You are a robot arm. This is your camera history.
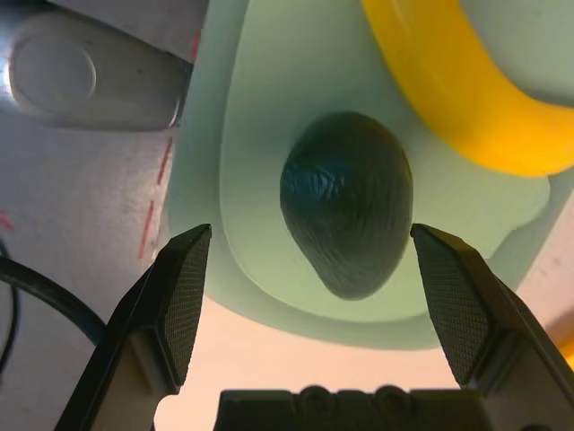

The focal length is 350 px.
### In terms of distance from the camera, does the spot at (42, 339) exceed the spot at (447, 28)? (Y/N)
Y

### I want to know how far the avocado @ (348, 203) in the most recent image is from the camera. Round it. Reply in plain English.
14 centimeters from the camera.

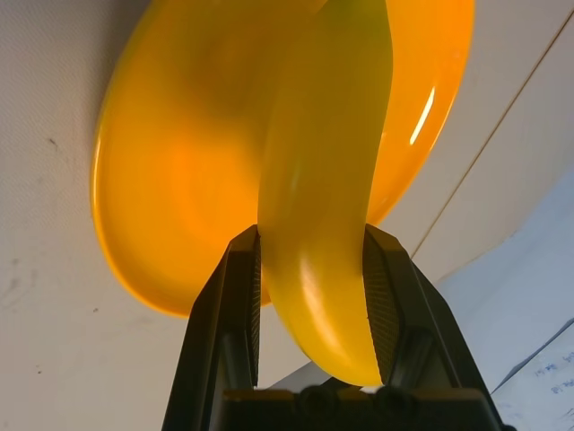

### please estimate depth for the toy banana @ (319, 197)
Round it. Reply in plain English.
Around 10 centimeters.

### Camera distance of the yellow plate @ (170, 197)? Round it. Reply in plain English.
Maybe 14 centimeters.

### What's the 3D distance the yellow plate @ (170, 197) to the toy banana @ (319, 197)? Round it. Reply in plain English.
It's about 6 centimeters.

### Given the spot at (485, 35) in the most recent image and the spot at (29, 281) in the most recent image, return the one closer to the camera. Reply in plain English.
Closer: the spot at (29, 281) in the most recent image

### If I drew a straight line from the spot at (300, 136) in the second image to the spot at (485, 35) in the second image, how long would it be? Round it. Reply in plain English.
17 centimeters

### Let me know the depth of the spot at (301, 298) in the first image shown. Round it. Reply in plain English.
Maybe 20 centimeters.

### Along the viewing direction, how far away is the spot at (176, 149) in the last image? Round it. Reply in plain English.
That's 13 centimeters.

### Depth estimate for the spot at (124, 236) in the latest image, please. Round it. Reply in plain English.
The spot at (124, 236) in the latest image sits about 13 centimeters away.

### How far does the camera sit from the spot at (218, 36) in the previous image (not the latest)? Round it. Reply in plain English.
Its depth is about 16 centimeters.

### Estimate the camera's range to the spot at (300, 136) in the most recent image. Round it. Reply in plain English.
I'd say 10 centimeters.

